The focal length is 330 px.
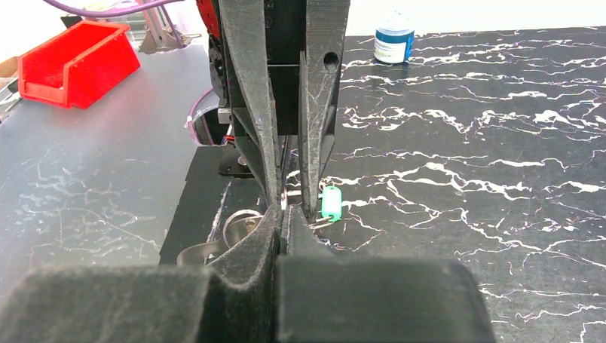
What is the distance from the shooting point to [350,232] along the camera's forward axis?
35.4 cm

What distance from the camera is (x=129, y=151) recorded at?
474 mm

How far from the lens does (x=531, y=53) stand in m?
0.557

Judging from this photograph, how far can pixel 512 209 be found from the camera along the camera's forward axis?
0.356 metres

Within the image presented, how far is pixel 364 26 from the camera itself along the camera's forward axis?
655 millimetres

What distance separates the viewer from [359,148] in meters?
0.438

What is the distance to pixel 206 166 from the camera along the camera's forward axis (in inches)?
17.24

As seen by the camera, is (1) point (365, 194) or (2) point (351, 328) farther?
(1) point (365, 194)

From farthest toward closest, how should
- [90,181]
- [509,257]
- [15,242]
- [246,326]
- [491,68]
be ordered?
[491,68] → [90,181] → [15,242] → [509,257] → [246,326]

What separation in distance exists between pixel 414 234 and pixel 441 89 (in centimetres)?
27.3

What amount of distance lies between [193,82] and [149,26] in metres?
0.205

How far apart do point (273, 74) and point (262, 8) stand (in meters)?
0.041

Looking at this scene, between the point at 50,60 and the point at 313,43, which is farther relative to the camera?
the point at 50,60

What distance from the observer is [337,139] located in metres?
0.454

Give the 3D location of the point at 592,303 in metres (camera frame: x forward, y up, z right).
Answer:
(0.287, -0.116, 0.255)

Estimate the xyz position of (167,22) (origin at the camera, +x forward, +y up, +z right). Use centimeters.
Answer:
(67.1, 30.7, -28.0)

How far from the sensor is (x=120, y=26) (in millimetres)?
595

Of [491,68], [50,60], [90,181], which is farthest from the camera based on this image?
[50,60]

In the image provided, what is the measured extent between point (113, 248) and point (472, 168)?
0.433m

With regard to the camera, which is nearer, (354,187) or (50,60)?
(354,187)

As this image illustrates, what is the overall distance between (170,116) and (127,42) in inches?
7.77

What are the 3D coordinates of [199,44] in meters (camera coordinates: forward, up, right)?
(0.682, 0.265, -0.217)

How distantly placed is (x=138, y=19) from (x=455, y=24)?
0.666 metres
